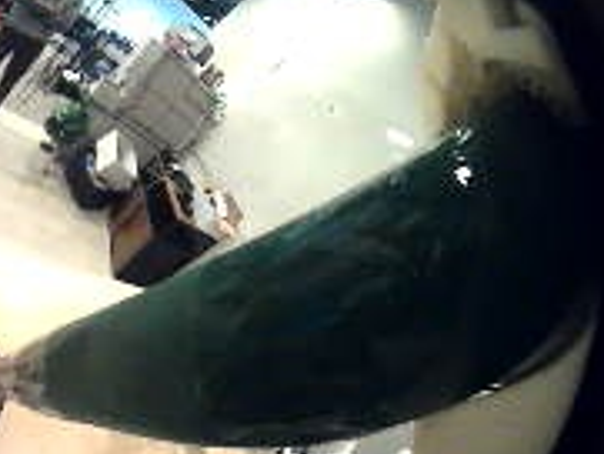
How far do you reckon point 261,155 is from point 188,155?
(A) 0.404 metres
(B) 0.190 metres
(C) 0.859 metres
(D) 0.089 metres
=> C
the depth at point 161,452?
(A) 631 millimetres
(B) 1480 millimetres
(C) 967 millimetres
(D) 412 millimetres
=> D
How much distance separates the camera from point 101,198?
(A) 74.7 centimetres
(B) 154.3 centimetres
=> B
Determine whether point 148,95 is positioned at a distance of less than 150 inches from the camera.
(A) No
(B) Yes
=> B
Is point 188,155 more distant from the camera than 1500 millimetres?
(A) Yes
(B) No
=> A
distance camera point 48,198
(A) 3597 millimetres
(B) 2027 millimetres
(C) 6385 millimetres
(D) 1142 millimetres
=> D
